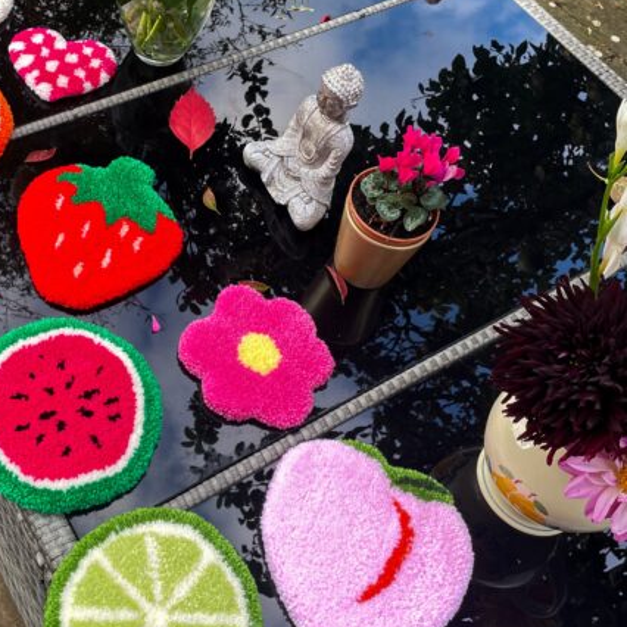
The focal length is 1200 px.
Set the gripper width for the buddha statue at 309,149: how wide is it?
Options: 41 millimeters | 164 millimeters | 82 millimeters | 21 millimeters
82 millimeters
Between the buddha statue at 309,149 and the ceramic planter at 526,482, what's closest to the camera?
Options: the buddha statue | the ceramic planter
the ceramic planter
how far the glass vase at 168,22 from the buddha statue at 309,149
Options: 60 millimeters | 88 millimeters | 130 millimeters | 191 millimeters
191 millimeters
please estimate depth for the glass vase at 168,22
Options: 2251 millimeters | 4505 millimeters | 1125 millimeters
1125 millimeters
